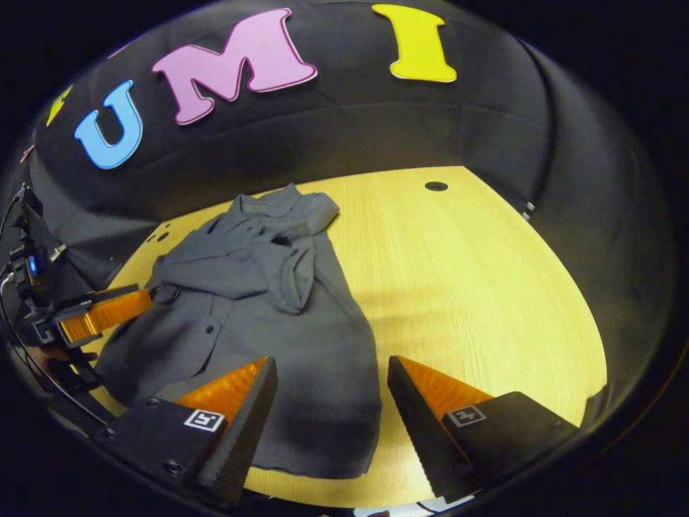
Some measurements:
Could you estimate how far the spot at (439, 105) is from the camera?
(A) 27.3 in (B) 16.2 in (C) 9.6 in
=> (B) 16.2 in
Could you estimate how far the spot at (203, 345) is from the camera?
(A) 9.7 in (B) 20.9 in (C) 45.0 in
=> (A) 9.7 in
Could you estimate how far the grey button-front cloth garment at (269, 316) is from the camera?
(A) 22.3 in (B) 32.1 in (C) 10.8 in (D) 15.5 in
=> (C) 10.8 in
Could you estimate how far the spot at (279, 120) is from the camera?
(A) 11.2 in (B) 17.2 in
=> (B) 17.2 in
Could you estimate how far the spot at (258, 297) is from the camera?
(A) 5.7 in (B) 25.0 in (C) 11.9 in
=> (C) 11.9 in
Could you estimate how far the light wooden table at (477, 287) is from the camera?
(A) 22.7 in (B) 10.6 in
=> (B) 10.6 in
